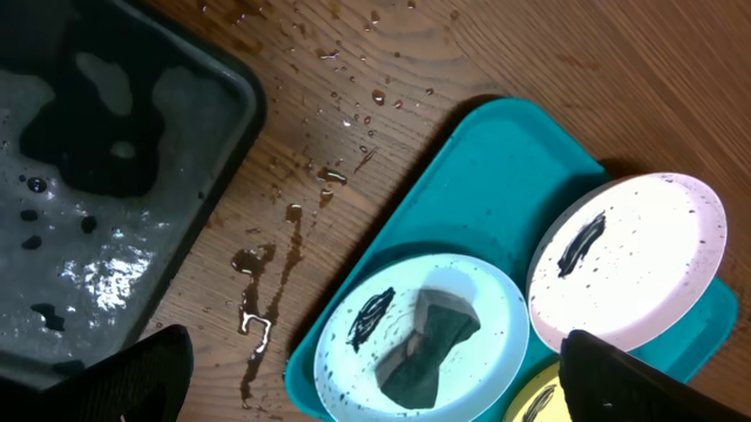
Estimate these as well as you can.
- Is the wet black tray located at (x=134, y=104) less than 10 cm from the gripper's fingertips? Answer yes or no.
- No
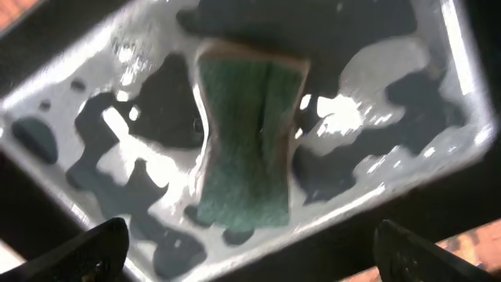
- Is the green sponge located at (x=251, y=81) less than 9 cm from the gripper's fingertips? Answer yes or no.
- Yes
